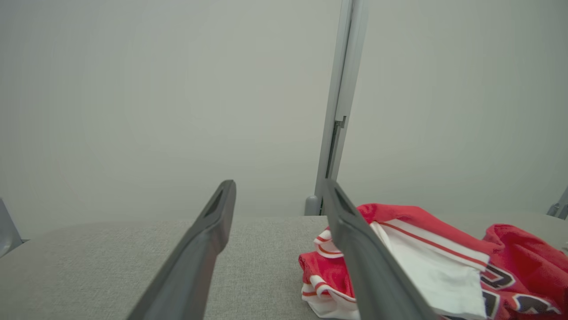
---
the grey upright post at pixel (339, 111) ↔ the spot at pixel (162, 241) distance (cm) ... 52.6
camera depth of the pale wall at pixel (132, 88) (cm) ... 53.9
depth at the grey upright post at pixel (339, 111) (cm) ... 61.9
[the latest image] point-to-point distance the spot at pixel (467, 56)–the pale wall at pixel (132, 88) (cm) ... 90.4
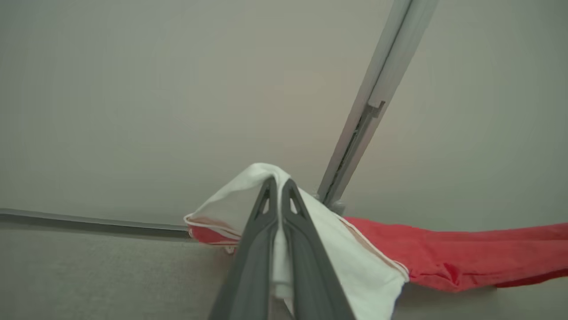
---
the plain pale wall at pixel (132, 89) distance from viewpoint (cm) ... 31.5
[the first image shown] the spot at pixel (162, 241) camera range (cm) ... 30.9
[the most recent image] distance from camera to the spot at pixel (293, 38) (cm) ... 31.2
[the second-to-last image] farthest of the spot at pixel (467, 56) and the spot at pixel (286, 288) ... spot at pixel (467, 56)
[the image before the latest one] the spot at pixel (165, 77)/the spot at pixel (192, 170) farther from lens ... spot at pixel (192, 170)
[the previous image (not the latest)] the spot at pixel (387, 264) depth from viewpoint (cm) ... 6.3
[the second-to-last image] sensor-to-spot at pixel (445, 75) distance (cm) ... 60.2
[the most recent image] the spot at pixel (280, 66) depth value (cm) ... 33.1
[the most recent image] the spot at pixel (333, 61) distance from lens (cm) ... 34.3
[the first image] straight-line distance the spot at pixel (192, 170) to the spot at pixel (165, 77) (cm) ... 25.8
